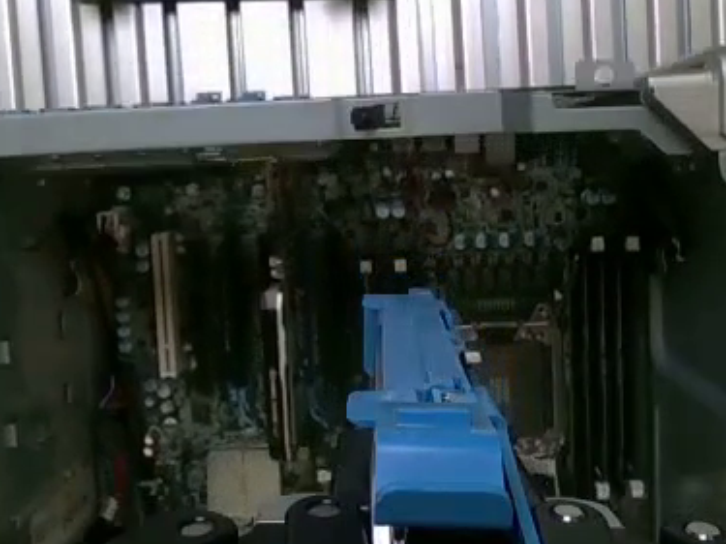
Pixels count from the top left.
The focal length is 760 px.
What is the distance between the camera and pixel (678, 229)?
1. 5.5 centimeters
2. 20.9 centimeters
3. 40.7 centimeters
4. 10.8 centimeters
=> 3
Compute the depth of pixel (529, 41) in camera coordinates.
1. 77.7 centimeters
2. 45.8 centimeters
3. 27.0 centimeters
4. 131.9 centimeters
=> 2
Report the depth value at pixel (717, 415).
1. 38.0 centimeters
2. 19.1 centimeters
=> 1
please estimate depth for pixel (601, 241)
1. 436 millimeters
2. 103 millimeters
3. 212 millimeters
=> 1
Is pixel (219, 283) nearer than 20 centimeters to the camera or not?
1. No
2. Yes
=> 1
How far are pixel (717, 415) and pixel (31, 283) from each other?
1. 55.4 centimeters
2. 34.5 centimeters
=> 2
